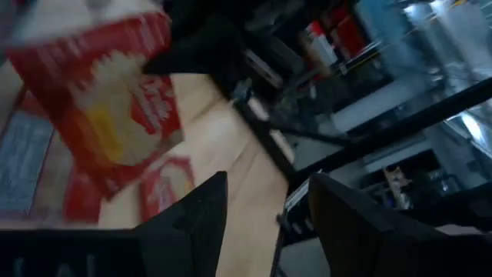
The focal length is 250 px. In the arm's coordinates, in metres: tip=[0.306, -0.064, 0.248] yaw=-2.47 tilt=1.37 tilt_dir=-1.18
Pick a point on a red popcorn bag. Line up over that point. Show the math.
Red popcorn bag: pixel (166, 185)
Where the gripper would land: below the picture
Offset right in the picture ≈ 0.087 m
Offset up in the picture ≈ 0.176 m
Picture right, in the arm's axes = (cos(yaw), sin(yaw)) = (cos(-2.47), sin(-2.47)) = (-0.783, -0.622)
Picture up, in the arm's axes = (-sin(yaw), cos(yaw)) = (0.622, -0.783)
Move = offset right × picture right + offset up × picture up = 0.087 × (-0.783, -0.622) + 0.176 × (0.622, -0.783) = (0.041, -0.192) m
Target = tip + move = (0.306, -0.064) + (0.041, -0.192) = (0.347, -0.256) m
Distance to move = √(0.041² + (-0.192)²) = 0.196 m
Already lined up (within 0.02 m)? 0.196 ≥ 0.02, so no
